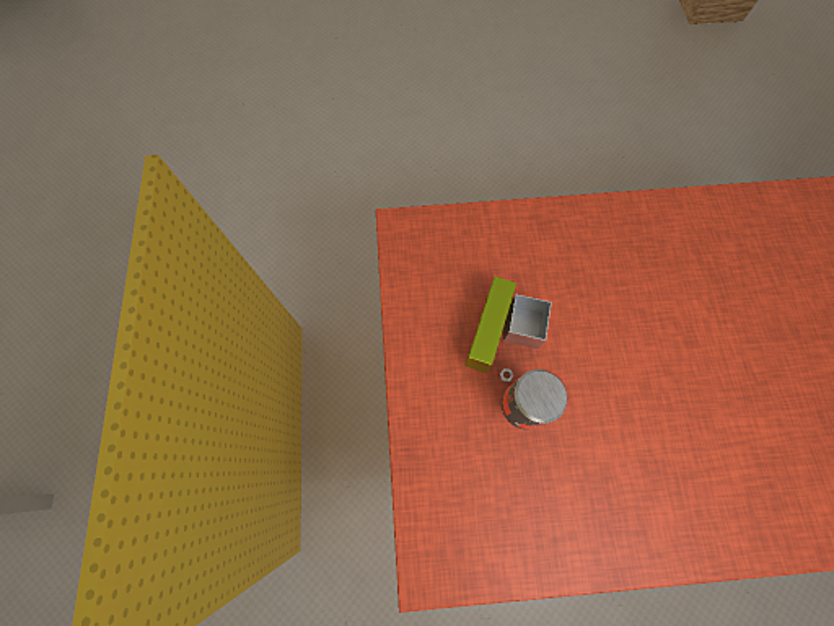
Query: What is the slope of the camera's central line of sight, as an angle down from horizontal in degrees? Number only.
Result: 70
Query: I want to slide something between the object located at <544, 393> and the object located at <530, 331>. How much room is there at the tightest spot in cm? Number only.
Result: 6.1
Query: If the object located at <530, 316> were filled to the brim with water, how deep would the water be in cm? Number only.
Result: 5.0
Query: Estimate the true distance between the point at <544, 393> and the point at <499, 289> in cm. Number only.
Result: 18.6
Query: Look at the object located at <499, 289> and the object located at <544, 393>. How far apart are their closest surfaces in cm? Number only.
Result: 4.1
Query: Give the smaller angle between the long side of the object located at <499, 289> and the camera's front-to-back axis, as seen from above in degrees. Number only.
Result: 20
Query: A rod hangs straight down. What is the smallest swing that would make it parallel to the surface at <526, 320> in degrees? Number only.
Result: 89
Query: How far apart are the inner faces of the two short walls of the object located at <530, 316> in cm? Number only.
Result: 6.3
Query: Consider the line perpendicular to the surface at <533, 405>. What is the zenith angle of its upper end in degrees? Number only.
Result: 1
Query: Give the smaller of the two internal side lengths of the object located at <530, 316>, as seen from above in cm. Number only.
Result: 5.5
